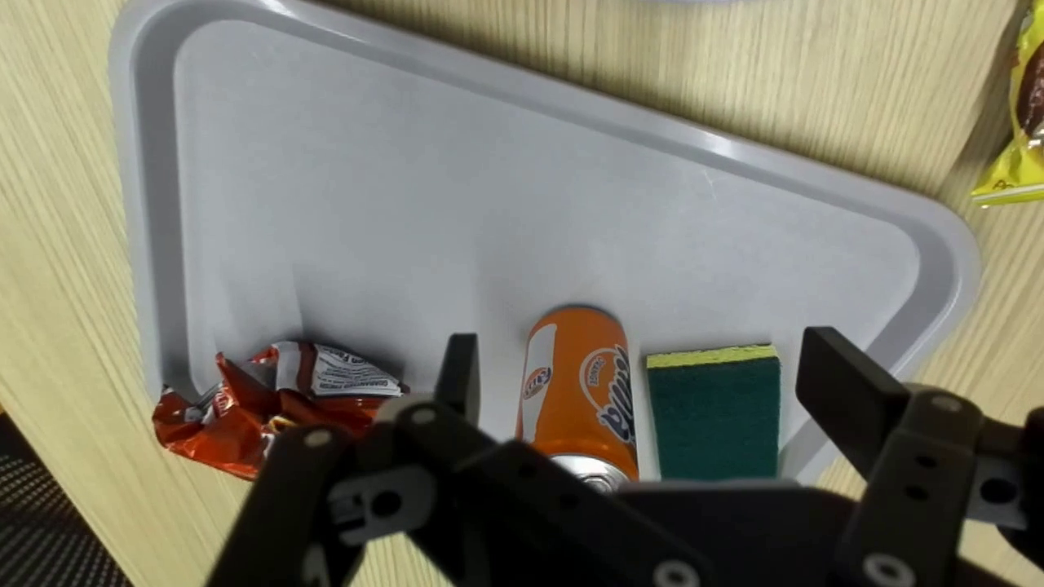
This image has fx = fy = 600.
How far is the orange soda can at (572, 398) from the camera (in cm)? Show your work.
Physical size ≈ 5.3 cm
Opposite edges: (519, 403), (631, 394)
Apparent size = √((631 - 519)² + (403 - 394)²) = 112 px
Distance = focal length · physical size / apparent size = 600 · 5.3 / 112 = 28.4 cm
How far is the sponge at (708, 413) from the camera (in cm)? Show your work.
Physical size ≈ 7.0 cm
Opposite edges: (651, 416), (779, 410)
Apparent size = √((779 - 651)² + (416 - 410)²) = 128 px
Distance = focal length · physical size / apparent size = 600 · 7.0 / 128 = 32.8 cm
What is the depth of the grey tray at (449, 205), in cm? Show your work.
Physical size ≈ 41.0 cm
Opposite edges: (122, 182), (960, 319)
Apparent size = √((960 - 122)² + (319 - 182)²) = 849 px
Distance = focal length · physical size / apparent size = 600 · 41.0 / 849 = 29.0 cm
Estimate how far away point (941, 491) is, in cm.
8.7
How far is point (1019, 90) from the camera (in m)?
0.24
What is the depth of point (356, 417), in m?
0.33
